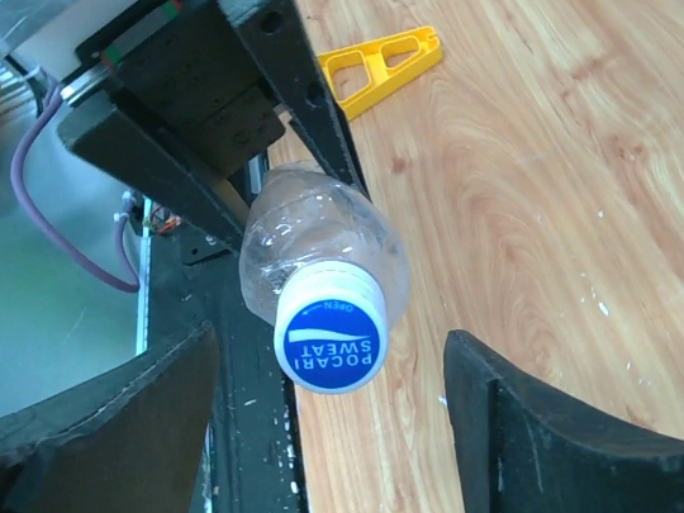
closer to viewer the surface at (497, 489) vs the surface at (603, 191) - the surface at (497, 489)
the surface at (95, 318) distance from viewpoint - 49.1 centimeters
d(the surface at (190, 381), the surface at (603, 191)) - 33.5 centimeters
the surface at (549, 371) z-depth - 32.5 centimeters
